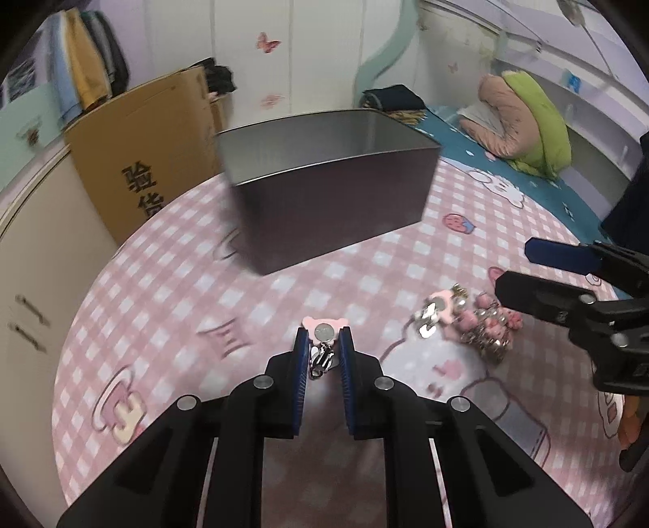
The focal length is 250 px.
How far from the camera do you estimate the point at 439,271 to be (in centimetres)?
16.4

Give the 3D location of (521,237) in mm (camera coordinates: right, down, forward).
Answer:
(194, -35, 192)

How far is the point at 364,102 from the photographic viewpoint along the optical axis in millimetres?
1178

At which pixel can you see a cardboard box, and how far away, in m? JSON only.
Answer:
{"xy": [142, 142], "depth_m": 0.504}

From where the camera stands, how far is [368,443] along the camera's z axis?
0.322 ft

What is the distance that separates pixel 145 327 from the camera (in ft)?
0.431

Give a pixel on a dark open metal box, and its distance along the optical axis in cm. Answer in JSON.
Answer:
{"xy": [325, 195], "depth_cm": 13.4}

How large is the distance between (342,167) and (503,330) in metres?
0.141

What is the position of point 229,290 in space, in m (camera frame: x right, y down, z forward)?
(-0.062, 0.012, 0.152)

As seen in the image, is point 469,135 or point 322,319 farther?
point 469,135

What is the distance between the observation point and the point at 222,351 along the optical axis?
12.7 cm

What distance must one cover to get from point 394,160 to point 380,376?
4.64 inches

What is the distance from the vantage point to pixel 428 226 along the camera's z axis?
194 millimetres

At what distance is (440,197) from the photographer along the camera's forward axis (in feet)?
0.726

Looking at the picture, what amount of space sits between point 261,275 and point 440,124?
161.2 centimetres

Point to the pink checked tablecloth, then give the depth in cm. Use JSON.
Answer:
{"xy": [365, 268], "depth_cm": 16.5}

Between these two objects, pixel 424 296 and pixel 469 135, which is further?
pixel 469 135

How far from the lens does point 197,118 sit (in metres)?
0.551

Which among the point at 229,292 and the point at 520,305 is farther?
the point at 229,292

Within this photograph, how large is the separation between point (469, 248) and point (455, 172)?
5.35 inches

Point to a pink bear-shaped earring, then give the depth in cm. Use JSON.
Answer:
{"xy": [323, 332], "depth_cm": 13.3}
